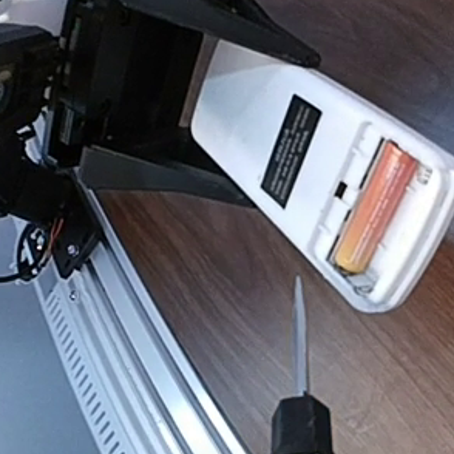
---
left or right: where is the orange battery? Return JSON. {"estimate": "right"}
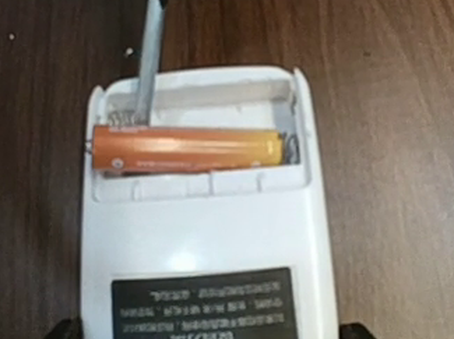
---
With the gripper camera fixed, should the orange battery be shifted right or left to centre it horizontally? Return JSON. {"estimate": "right"}
